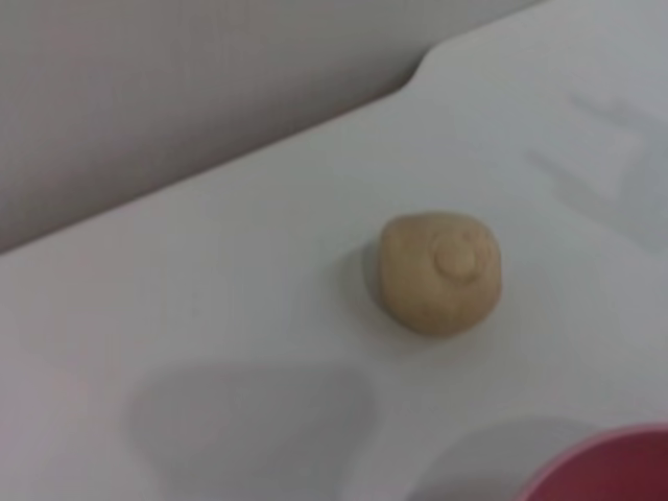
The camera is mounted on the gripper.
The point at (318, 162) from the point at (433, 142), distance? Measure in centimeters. 7.0 centimeters
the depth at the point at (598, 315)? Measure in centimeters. 30.7 centimeters
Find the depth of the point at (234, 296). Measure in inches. 11.9 inches
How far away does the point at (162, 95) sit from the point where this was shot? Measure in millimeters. 323 millimeters
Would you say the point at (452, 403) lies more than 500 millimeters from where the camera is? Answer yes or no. no
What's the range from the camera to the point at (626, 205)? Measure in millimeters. 351 millimeters
